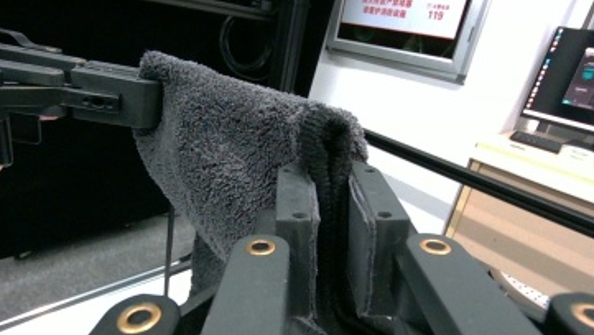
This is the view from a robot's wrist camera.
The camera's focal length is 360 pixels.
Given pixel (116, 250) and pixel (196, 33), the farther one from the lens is pixel (116, 250).
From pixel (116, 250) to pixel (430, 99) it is 1.40 metres.
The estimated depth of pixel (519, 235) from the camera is 1.23 metres.
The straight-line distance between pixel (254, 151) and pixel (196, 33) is 1.30 metres.
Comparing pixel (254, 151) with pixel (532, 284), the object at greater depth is pixel (532, 284).
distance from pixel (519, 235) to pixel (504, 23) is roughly 0.72 metres
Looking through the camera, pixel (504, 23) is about 1.20 metres away.
